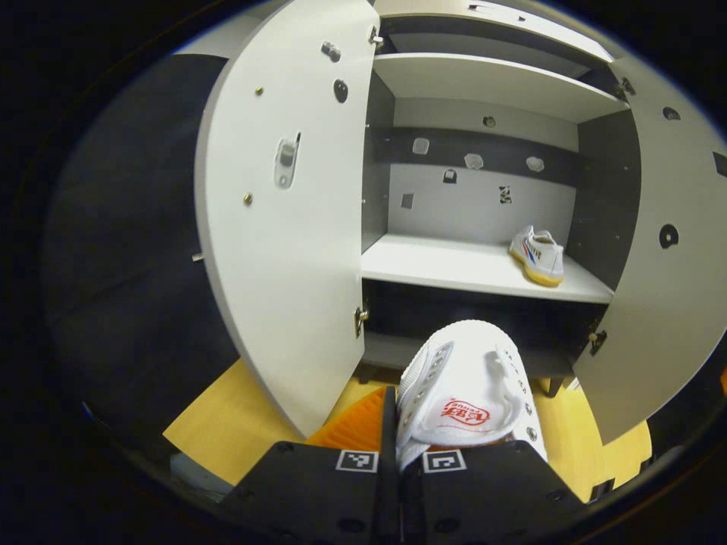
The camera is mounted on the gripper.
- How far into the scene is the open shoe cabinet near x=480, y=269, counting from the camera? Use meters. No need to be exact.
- 0.40 meters
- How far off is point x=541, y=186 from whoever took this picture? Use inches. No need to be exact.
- 18 inches
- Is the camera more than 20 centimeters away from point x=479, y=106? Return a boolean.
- true
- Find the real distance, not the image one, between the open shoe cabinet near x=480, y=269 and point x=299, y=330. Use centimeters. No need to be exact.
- 33 centimeters
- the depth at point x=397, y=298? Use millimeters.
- 666 millimeters
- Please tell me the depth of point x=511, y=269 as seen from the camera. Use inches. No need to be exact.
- 16 inches
